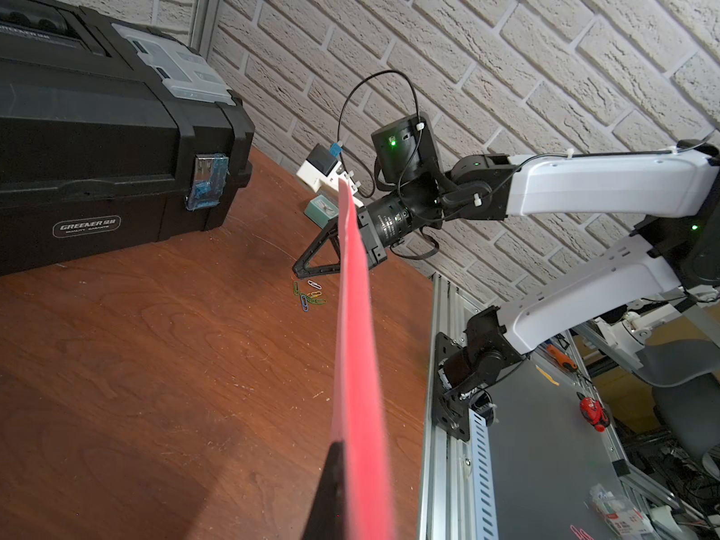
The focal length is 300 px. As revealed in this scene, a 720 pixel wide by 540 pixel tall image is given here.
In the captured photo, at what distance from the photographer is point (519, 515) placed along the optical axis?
0.453m

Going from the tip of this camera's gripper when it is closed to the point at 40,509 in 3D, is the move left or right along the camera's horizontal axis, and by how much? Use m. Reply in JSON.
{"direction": "left", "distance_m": 0.235}

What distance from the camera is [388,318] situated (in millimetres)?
576

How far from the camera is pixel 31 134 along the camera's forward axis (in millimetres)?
226

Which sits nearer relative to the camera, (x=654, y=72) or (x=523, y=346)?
(x=523, y=346)

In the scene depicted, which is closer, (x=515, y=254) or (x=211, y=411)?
(x=211, y=411)

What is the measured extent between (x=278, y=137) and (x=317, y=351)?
1.687 feet

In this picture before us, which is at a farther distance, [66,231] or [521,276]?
[521,276]

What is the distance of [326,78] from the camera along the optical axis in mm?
644

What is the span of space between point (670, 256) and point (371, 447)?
0.446 meters

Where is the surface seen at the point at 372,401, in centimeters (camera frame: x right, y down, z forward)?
(0.3, 3.2, 7.9)

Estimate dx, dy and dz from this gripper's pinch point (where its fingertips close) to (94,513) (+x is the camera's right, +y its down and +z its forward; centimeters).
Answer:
(-20.6, 12.7, 13.1)

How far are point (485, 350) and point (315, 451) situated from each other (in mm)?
287

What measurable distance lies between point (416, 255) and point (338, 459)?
0.720 m

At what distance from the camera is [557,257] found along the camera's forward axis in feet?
2.328

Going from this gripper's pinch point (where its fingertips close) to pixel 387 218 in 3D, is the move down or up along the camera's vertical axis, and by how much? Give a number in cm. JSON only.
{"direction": "up", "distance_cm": 11.5}

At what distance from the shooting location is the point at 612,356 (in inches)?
45.34

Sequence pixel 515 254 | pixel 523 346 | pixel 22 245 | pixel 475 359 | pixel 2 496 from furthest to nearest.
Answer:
pixel 515 254
pixel 475 359
pixel 523 346
pixel 22 245
pixel 2 496

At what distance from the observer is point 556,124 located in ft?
1.930

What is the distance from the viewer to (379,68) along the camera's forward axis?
0.613 m

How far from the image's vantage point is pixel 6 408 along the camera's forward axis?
0.233m

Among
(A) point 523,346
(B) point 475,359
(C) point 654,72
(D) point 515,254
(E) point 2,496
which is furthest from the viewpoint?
(D) point 515,254

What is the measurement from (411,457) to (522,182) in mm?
362

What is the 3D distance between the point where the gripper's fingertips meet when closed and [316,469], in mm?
293

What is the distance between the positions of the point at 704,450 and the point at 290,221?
5.893ft

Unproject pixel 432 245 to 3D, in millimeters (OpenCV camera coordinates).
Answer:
(176, -53, 760)

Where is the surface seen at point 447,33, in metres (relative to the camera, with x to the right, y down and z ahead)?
(0.156, -0.398, 0.564)
